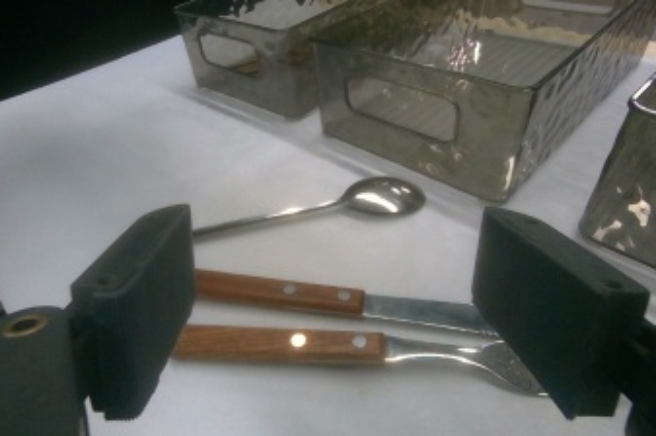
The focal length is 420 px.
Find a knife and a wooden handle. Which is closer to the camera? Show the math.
Knife: pixel (218, 285), depth ≈ 22.1 cm
Wooden handle: pixel (209, 343), depth ≈ 19.3 cm
Compare the depths: 19.3 < 22.1
Answer: wooden handle
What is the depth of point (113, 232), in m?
0.279
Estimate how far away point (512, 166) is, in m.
0.235
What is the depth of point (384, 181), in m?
0.282
